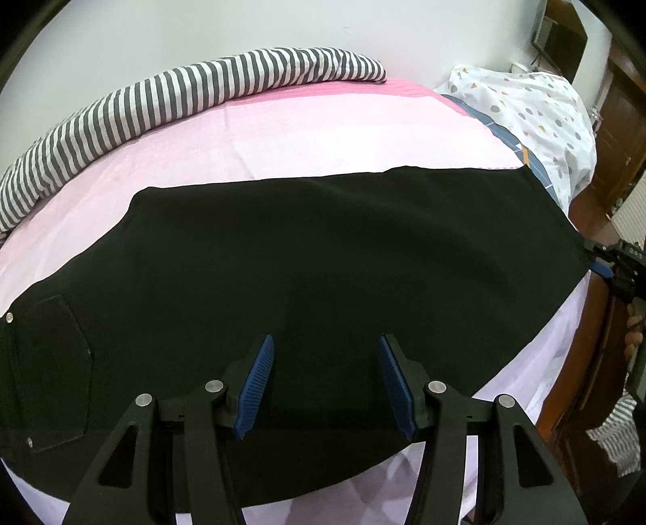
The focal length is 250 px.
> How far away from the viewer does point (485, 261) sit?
Somewhere near 180 mm.
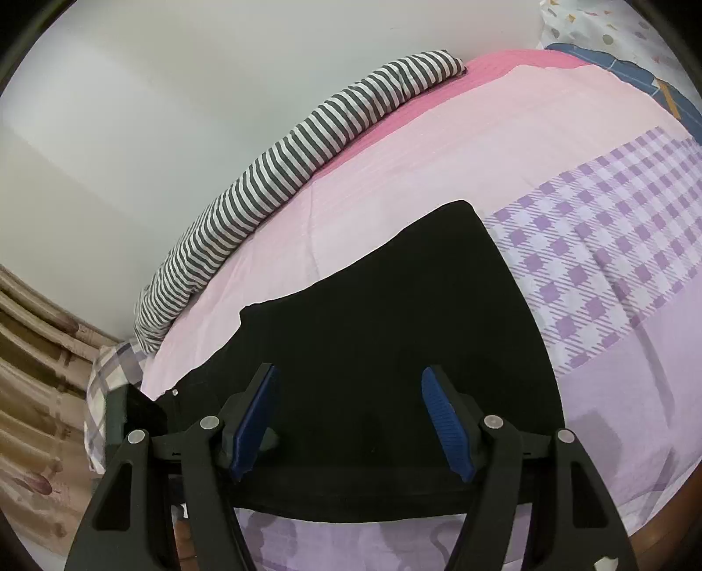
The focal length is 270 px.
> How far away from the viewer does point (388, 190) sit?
Somewhere near 288 mm.
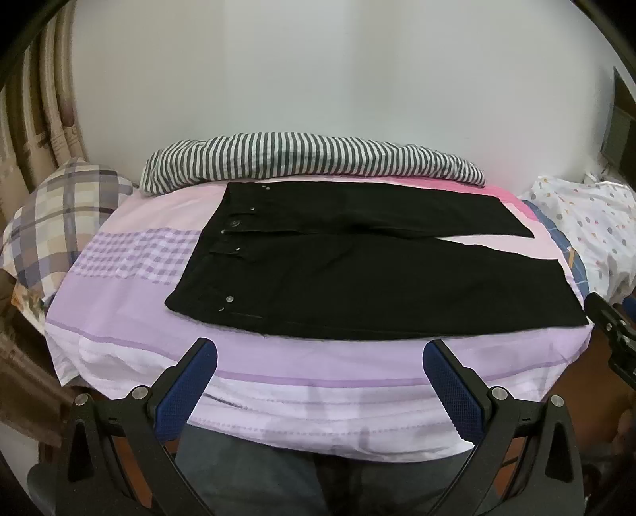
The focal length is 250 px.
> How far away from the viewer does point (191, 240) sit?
Somewhere near 400 mm.
